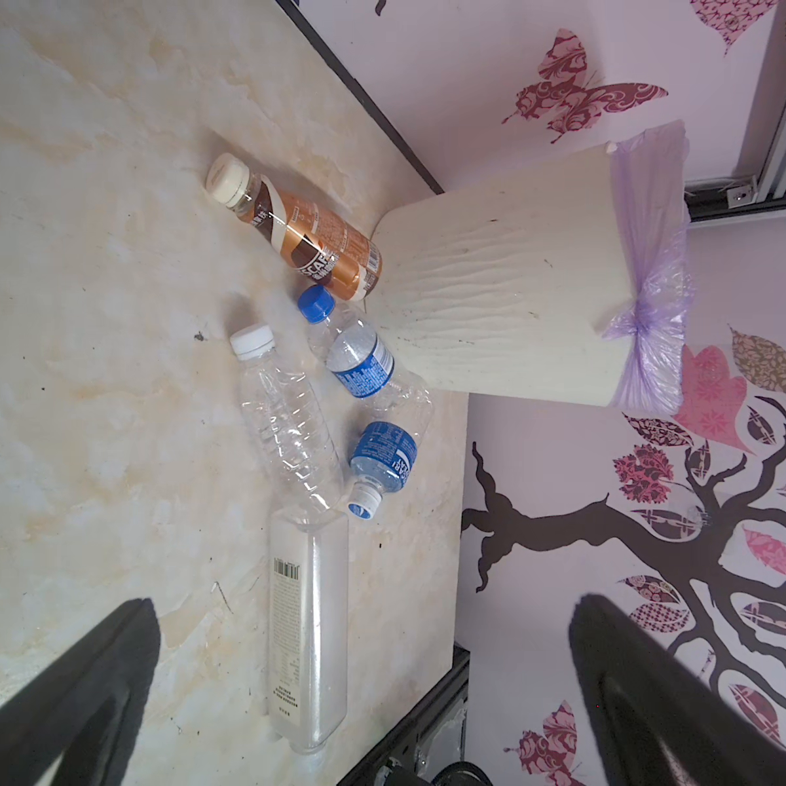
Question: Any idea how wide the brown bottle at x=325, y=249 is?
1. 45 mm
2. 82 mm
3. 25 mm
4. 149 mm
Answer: 1. 45 mm

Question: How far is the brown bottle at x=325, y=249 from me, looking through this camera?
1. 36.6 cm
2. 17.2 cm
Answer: 1. 36.6 cm

